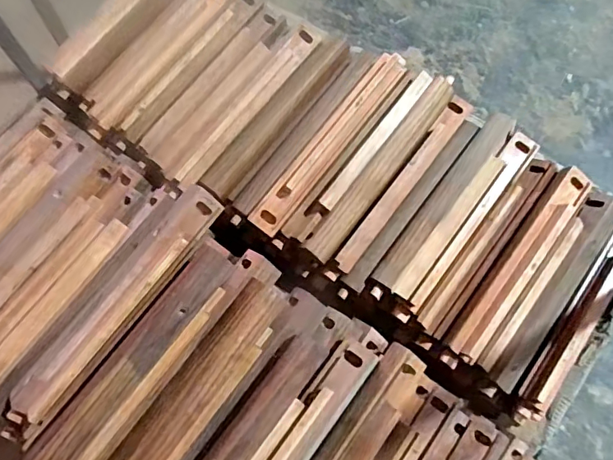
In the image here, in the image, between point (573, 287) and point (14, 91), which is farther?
point (14, 91)

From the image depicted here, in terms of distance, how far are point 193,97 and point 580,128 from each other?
90.3 centimetres

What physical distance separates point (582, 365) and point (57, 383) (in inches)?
33.03

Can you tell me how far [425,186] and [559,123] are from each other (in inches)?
21.98

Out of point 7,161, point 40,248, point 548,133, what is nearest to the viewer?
point 40,248

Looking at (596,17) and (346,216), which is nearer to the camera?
(346,216)

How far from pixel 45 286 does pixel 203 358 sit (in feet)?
0.884

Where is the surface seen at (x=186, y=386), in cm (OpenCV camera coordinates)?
(-15.6, 20.3, 62.1)

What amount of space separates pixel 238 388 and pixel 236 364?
0.145 feet

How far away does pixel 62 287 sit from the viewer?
27.17 inches

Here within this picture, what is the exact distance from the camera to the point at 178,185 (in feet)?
2.543

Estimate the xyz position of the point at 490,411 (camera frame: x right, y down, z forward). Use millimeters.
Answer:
(328, 325, 853)

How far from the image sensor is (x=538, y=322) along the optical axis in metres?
0.759

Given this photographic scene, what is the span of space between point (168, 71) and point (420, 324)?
61.7cm

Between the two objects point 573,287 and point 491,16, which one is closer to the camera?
point 573,287

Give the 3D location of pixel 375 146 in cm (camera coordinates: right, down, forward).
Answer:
(11.2, -13.5, 77.1)

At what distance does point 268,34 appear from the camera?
89.0 cm

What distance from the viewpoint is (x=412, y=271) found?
761mm

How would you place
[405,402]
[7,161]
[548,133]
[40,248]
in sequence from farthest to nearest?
[548,133] > [7,161] > [40,248] > [405,402]

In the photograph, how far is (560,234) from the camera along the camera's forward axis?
29.93 inches

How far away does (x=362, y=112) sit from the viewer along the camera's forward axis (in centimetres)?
78.0

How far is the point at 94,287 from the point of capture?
67.7 cm

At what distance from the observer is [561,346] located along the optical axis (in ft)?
2.504
